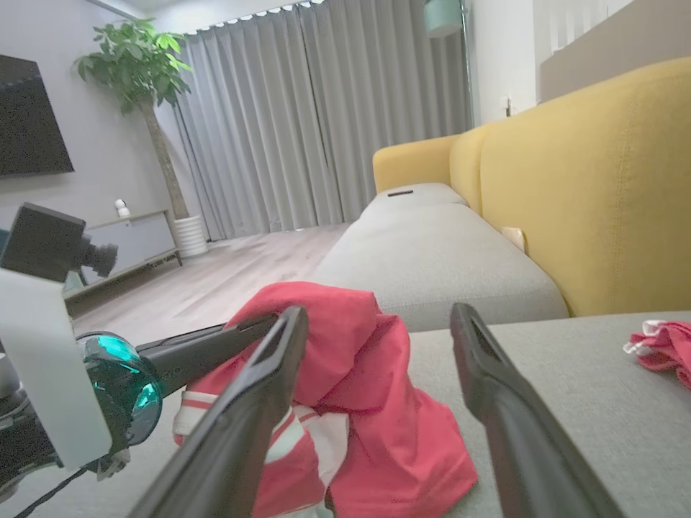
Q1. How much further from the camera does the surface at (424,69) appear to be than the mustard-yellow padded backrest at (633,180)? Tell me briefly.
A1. By about 3.01 m.

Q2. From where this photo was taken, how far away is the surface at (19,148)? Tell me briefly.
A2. 2.33 m, roughly.

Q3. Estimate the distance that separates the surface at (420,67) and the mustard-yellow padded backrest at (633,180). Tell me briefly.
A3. approx 3.49 m

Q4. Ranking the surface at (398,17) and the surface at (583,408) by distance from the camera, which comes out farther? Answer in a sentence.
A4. My answer is the surface at (398,17).

